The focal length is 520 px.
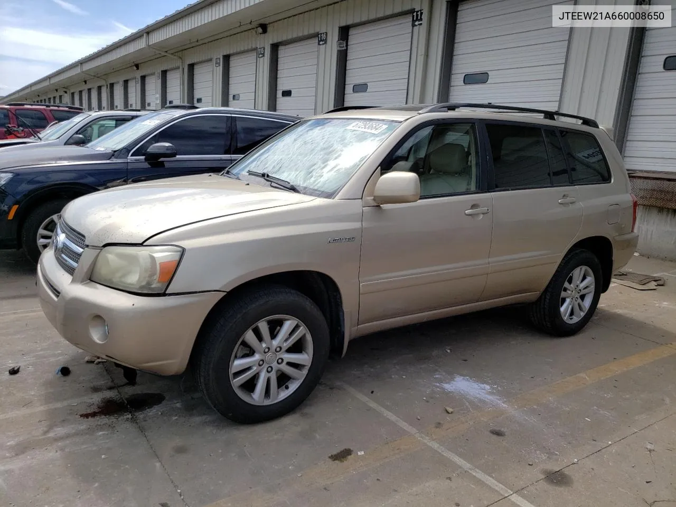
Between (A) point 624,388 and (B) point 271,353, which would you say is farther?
(A) point 624,388

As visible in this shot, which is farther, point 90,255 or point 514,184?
point 514,184

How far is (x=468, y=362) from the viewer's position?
12.9 feet

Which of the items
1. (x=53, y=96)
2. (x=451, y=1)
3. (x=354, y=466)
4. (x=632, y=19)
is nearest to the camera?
(x=354, y=466)

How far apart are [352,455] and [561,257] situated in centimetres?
251

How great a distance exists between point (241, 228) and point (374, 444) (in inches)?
53.3

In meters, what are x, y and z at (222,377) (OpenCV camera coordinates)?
(-0.60, 0.65, 2.71)

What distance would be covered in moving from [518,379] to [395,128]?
6.40 feet

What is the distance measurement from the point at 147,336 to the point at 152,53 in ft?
72.5

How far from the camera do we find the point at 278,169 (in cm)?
365

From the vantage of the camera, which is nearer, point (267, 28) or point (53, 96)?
point (267, 28)

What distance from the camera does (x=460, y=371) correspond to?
149 inches

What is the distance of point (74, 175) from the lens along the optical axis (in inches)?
218

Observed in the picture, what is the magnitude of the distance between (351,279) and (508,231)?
54.4 inches

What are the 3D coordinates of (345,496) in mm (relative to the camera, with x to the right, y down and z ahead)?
(35, 1117, 2395)

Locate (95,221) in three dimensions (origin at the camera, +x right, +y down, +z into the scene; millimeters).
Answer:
(-1328, -178, 2859)

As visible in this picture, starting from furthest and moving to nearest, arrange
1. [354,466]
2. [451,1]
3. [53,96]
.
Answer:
[53,96]
[451,1]
[354,466]

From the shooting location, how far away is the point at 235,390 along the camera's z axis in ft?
9.14

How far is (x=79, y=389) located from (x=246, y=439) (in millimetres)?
1200

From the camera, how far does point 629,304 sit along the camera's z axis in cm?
562

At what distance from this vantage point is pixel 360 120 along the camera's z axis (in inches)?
145

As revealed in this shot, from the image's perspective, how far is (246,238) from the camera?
8.84ft

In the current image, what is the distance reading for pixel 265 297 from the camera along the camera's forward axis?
2.79 m
